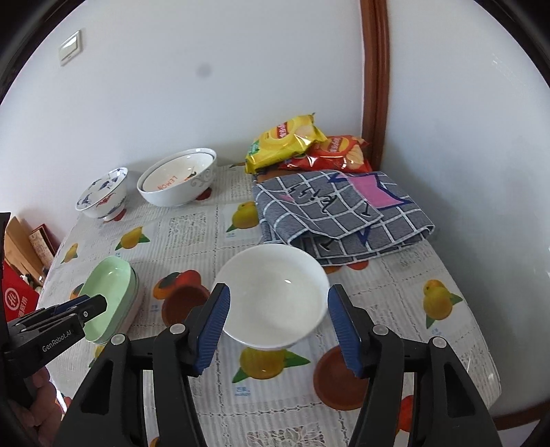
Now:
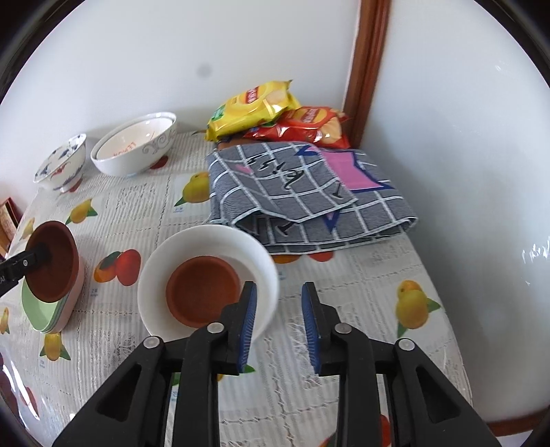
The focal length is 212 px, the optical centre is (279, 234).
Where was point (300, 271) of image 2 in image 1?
[342, 279]
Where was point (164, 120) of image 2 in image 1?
[204, 155]
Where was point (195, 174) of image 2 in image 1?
[242, 203]
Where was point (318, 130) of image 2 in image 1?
[344, 157]
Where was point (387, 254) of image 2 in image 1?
[412, 259]
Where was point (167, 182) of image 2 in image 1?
[216, 211]
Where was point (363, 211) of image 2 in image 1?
[389, 225]
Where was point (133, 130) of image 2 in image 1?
[174, 164]
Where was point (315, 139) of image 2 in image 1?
[342, 166]
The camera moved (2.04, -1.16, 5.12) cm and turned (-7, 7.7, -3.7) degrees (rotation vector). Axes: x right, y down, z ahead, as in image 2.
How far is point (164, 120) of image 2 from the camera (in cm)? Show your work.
Same point in image 1: (204, 155)
Lens distortion: too large to triangulate
Depth ≈ 36.4 cm
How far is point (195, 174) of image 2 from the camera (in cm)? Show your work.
Same point in image 1: (242, 203)
Lens distortion: too large to triangulate
Depth ≈ 31.8 cm
